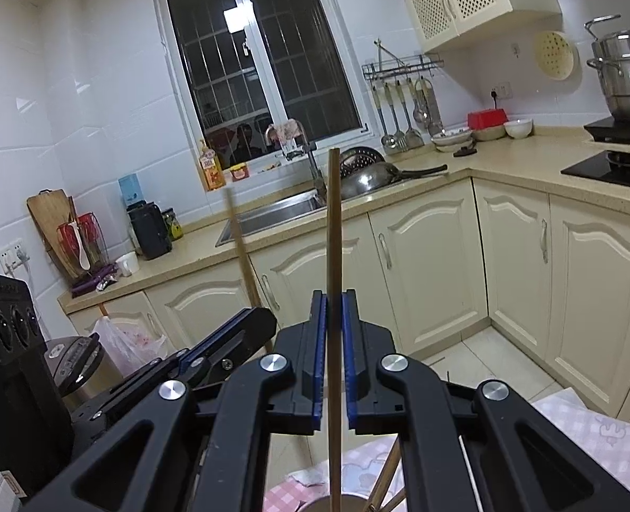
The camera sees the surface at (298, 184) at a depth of 1.593 m.
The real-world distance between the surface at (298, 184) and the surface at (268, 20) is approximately 0.911 m.
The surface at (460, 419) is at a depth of 0.067 m.
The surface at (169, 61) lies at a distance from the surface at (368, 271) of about 1.392 m.
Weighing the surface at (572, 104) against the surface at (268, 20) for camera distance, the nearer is the surface at (572, 104).
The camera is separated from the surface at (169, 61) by 1.315 m.
